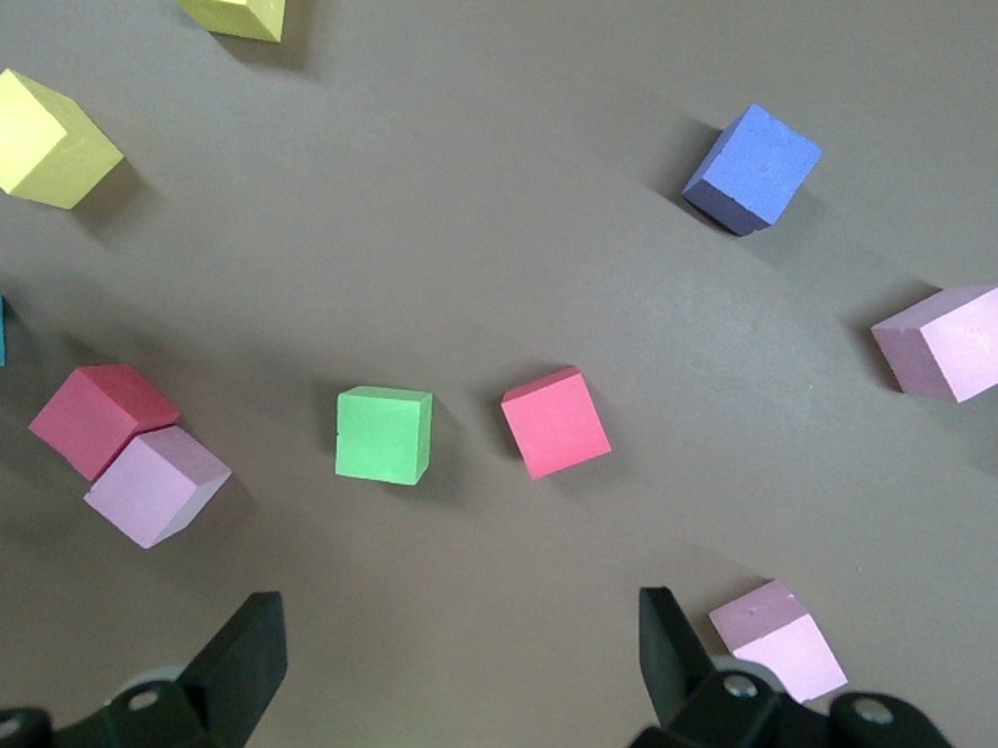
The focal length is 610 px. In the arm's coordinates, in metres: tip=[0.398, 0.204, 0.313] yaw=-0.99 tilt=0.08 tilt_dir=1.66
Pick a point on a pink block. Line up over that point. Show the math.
Pink block: at (552, 416)
Spot straight below the gripper: (509, 432)
Error right in the image: about 0.030 m
Error up in the image: about 0.010 m
Image right, in the arm's axes = (cos(yaw), sin(yaw)) = (cos(-0.99), sin(-0.99)) = (0.549, -0.836)
Image up, in the arm's axes = (-sin(yaw), cos(yaw)) = (0.836, 0.549)
Move = error right * image right + error up * image up = 0.030 * (0.549, -0.836) + 0.010 * (0.836, 0.549) = (0.025, -0.020) m
New position = tip + move = (0.398, 0.204) + (0.025, -0.020) = (0.423, 0.184) m
Distance to move = sqrt(0.025^2 + (-0.020)^2) = 0.032 m
Lined up already (within 0.02 m)? 0.032 >= 0.02, so no
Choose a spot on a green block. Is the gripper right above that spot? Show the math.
Green block: at (382, 424)
Spot straight below the gripper: (509, 432)
Error right in the image: about -0.089 m
Error up in the image: about 0.006 m
Image right, in the arm's axes = (cos(yaw), sin(yaw)) = (cos(-0.99), sin(-0.99)) = (0.549, -0.836)
Image up, in the arm's axes = (-sin(yaw), cos(yaw)) = (0.836, 0.549)
Move = error right * image right + error up * image up = -0.089 * (0.549, -0.836) + 0.006 * (0.836, 0.549) = (-0.044, 0.078) m
New position = tip + move = (0.398, 0.204) + (-0.044, 0.078) = (0.354, 0.282) m
Distance to move = sqrt((-0.044)^2 + 0.078^2) = 0.090 m
Lined up (within 0.02 m)? 0.090 >= 0.02, so no
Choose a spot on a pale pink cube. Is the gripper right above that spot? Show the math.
Pale pink cube: at (767, 630)
Spot straight below the gripper: (509, 432)
Error right in the image: about 0.184 m
Error up in the image: about -0.147 m
Image right, in the arm's axes = (cos(yaw), sin(yaw)) = (cos(-0.99), sin(-0.99)) = (0.549, -0.836)
Image up, in the arm's axes = (-sin(yaw), cos(yaw)) = (0.836, 0.549)
Move = error right * image right + error up * image up = 0.184 * (0.549, -0.836) + (-0.147) * (0.836, 0.549) = (-0.022, -0.235) m
New position = tip + move = (0.398, 0.204) + (-0.022, -0.235) = (0.376, -0.031) m
Distance to move = sqrt((-0.022)^2 + (-0.235)^2) = 0.236 m
Lined up (within 0.02 m)? 0.236 >= 0.02, so no
